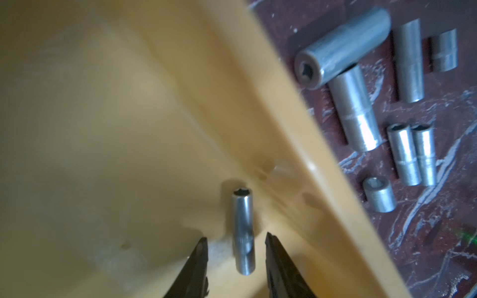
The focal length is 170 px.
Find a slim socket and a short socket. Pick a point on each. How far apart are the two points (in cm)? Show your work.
Slim socket: pixel (423, 133), depth ≈ 12.2 cm
Short socket: pixel (400, 137), depth ≈ 11.7 cm
Offset in the image plane ≈ 2.2 cm
Depth offset = 12.2 − 11.7 = 0.5 cm
Straight-line distance = √(offset in the image plane² + depth offset²) = √(2.2² + 0.5²) = 2.3 cm
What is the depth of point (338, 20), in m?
0.10
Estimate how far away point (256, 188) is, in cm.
9.5
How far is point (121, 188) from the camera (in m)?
0.08
